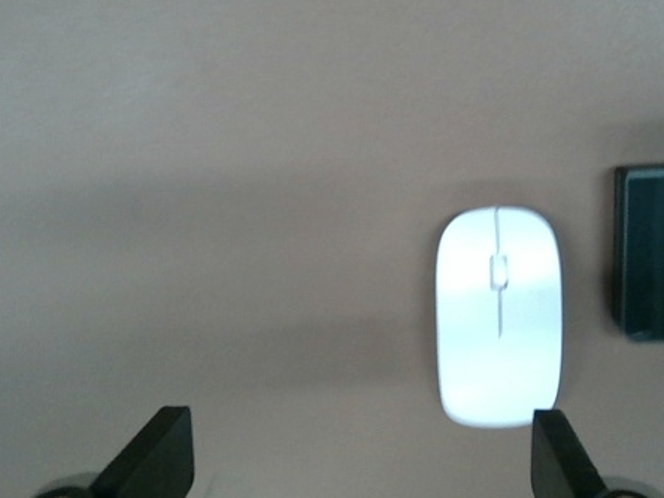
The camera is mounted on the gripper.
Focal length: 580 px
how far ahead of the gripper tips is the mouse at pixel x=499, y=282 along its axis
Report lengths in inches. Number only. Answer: 3.8
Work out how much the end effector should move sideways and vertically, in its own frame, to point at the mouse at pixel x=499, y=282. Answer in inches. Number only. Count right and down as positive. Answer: +2.2, -1.1
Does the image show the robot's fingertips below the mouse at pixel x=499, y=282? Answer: yes
